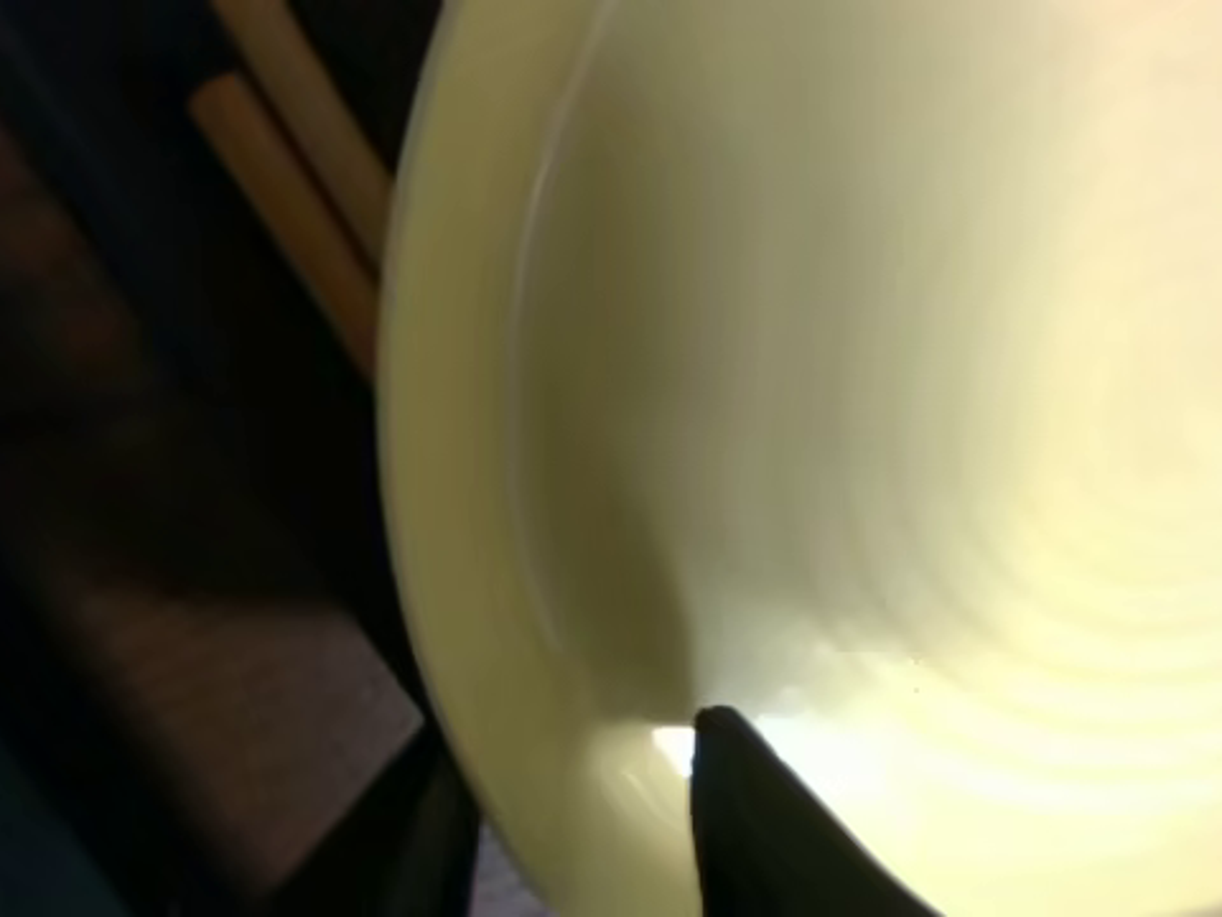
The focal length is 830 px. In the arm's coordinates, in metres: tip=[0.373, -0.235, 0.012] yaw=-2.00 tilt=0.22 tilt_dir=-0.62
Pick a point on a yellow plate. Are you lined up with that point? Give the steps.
Yellow plate: at (879, 360)
Spot straight below the gripper: (557, 752)
Gap right in the picture ≈ 0.037 m
Gap up in the picture ≈ 0.044 m
Picture right, in the arm's axes = (cos(yaw), sin(yaw)) = (cos(-2.00), sin(-2.00)) = (-0.416, -0.909)
Picture up, in the arm's axes = (-sin(yaw), cos(yaw)) = (0.909, -0.416)
Move = gap right * picture right + gap up * picture up = 0.037 * (-0.416, -0.909) + 0.044 * (0.909, -0.416) = (0.025, -0.052) m
New position = tip + move = (0.373, -0.235) + (0.025, -0.052) = (0.398, -0.287) m
Length of the move = sqrt(0.025^2 + (-0.052)^2) = 0.058 m
Lined up (within 0.02 m)? 0.058 >= 0.02, so no
